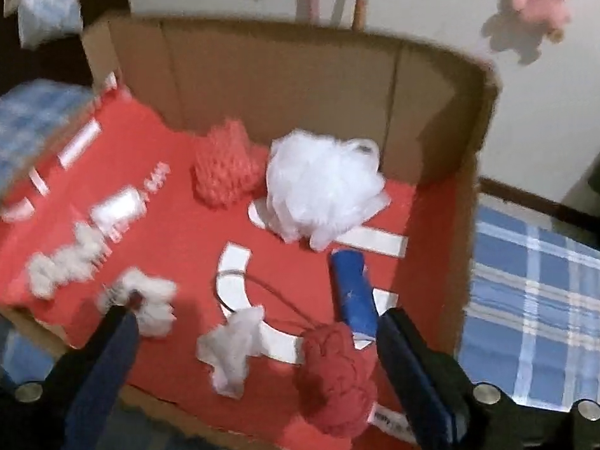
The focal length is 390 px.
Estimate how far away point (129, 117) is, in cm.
40.1
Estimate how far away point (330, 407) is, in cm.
20.4
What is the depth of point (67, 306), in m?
0.287
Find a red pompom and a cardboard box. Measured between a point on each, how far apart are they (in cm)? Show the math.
Red pompom: at (227, 161), depth ≈ 31.7 cm
Cardboard box: at (422, 102), depth ≈ 28.2 cm
Gap in the image plane ≈ 16.1 cm
Depth gap = 31.7 - 28.2 = 3.5 cm
Distance = √(gap in the image plane² + depth gap²) = √(16.1² + 3.5²) = 16.5 cm
